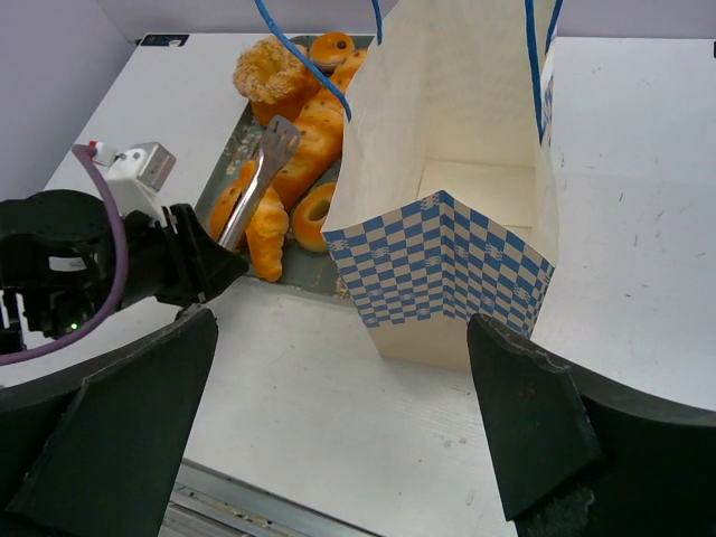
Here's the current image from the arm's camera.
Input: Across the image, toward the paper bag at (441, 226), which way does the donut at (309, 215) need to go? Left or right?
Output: Right
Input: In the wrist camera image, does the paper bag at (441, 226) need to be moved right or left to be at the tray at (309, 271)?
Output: Left
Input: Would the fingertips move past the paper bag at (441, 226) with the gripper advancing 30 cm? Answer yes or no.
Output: Yes
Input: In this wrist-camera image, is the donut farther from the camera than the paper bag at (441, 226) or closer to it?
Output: Farther
